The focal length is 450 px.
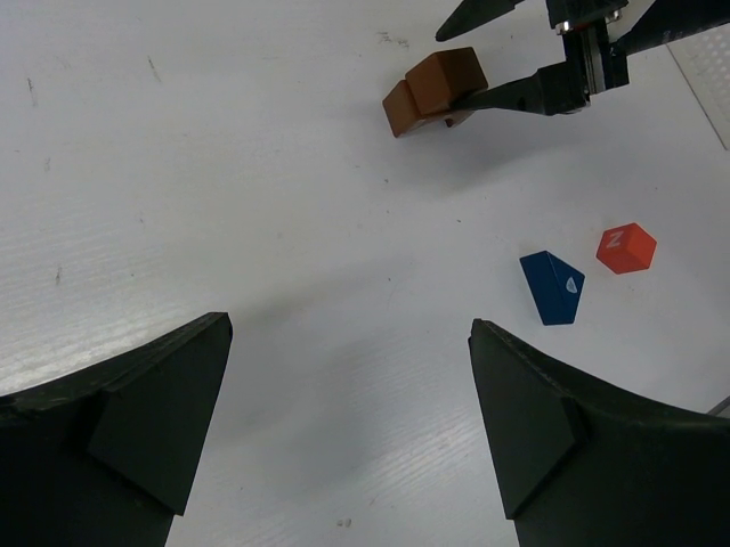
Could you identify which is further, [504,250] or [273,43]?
[504,250]

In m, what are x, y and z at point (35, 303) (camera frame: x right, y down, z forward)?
(-0.167, 0.013, 0.225)

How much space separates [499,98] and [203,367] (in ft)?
0.715

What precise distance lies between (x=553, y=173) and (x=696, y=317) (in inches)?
8.11

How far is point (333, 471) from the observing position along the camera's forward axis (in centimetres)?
26.9

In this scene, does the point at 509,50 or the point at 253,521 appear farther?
the point at 509,50

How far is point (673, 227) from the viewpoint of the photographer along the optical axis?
433 millimetres

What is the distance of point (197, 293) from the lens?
0.838 ft

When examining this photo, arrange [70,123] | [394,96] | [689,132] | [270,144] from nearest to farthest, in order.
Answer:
1. [70,123]
2. [270,144]
3. [394,96]
4. [689,132]

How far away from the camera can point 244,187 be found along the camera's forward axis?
0.276 m

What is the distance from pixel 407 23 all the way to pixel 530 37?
0.128 metres

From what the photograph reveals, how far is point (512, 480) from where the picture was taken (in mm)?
106

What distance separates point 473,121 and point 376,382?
0.716 ft

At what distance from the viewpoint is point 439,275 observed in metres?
0.320

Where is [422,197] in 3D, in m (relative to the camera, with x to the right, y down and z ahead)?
(0.042, -0.058, 0.325)

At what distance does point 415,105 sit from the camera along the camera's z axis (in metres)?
0.299

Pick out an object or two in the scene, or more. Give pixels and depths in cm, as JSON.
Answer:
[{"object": "red cube", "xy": [626, 247], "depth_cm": 36.0}, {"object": "blue wedge", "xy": [553, 287], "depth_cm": 33.1}]

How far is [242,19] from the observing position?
0.293 meters
